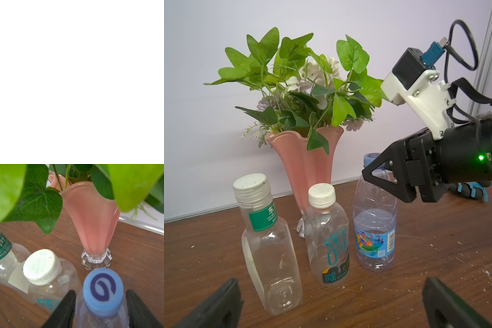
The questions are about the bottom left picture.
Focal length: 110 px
**What do the fingertips have to move, sideways, up/down and forward/back, to reach the blue cap at [102, 286]?**
right by 0.005 m / up by 0.013 m / back by 0.002 m

